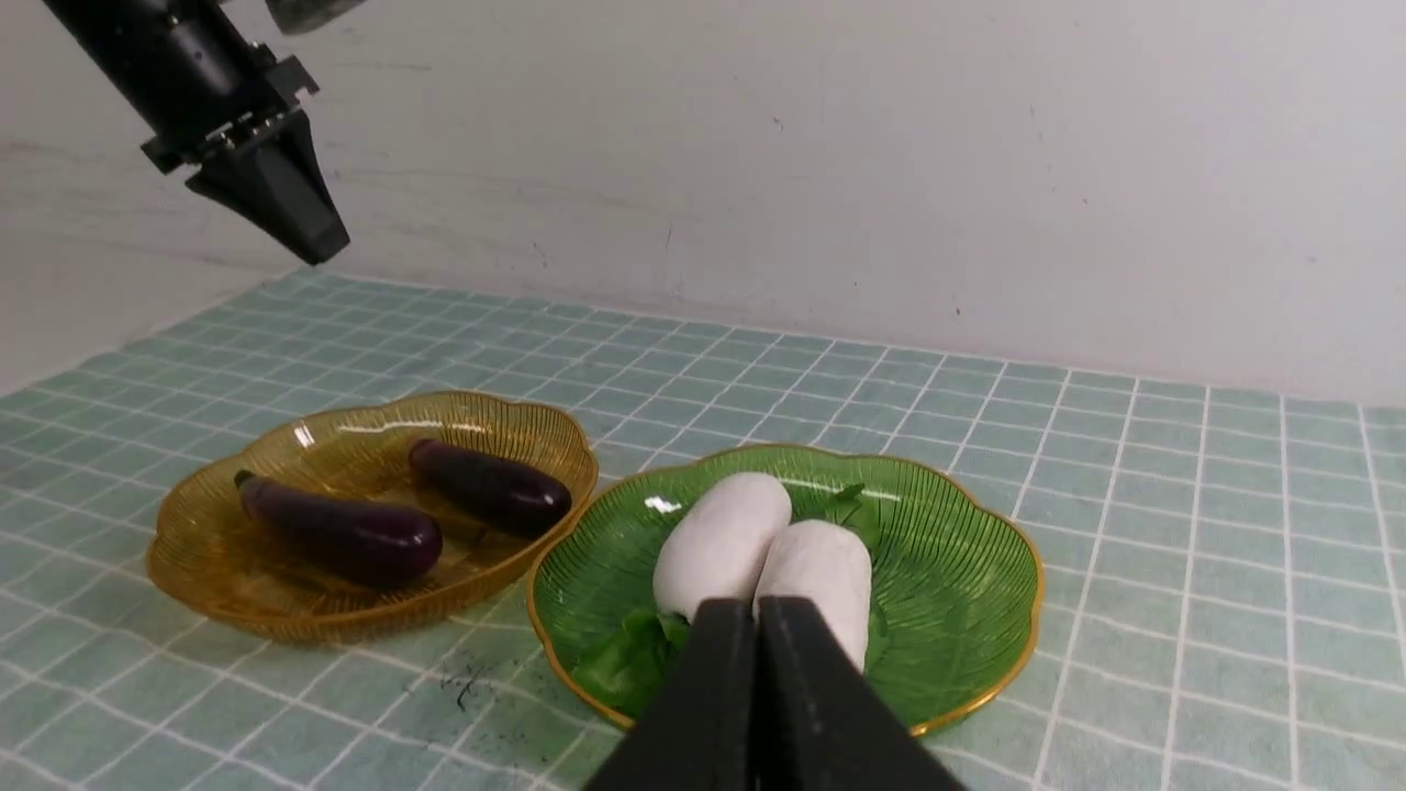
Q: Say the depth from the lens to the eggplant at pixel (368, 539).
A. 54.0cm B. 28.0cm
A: A
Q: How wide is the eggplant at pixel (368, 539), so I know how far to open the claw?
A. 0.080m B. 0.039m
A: B
